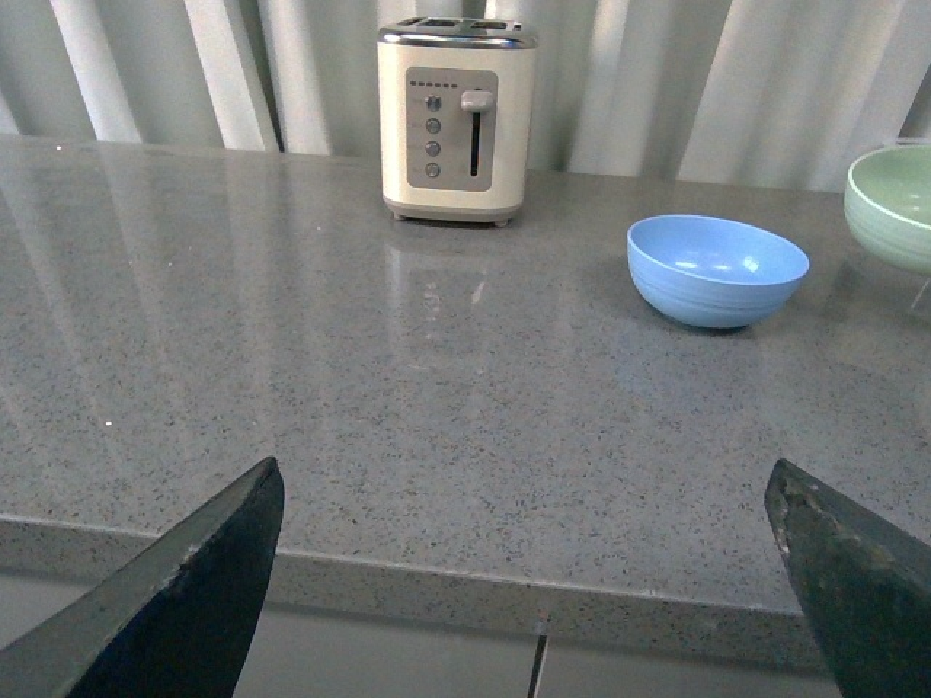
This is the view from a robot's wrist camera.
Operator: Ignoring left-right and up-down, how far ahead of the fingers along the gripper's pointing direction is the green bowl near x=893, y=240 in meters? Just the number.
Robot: 0.319
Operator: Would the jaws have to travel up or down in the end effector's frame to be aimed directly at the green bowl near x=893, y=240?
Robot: down
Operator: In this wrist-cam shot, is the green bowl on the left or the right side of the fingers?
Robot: right
